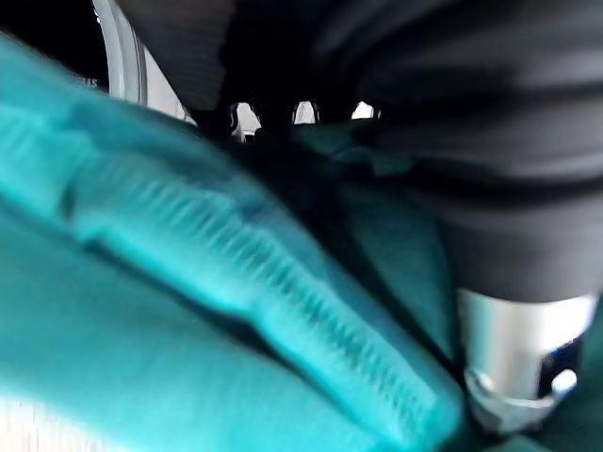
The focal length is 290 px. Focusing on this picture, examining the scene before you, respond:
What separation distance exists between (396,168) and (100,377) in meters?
0.100

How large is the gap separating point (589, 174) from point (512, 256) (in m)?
0.032

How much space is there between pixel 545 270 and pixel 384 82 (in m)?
0.084

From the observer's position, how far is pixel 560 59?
61mm

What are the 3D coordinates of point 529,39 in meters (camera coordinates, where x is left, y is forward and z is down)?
(-0.043, 0.056, -0.040)

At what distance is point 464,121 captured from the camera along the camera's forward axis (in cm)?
7.5

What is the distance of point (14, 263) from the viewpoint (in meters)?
0.068

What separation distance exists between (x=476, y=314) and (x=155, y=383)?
3.55 inches

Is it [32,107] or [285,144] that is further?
[285,144]

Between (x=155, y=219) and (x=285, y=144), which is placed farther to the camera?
(x=285, y=144)

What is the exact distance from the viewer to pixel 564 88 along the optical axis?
6.3 cm

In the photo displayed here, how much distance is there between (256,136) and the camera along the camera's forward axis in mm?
111

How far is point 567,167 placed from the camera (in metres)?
0.090

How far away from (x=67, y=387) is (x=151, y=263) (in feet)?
0.110

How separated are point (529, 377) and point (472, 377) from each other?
17 millimetres

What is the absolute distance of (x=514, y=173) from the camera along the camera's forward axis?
8.4cm

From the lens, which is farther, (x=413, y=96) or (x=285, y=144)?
(x=285, y=144)

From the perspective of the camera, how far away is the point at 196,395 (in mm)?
78

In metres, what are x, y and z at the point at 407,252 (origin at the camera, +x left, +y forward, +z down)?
(-0.029, 0.085, 0.002)

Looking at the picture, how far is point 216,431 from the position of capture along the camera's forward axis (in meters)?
0.079

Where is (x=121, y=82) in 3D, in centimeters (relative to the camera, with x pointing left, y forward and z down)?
(17.8, 28.0, -15.5)
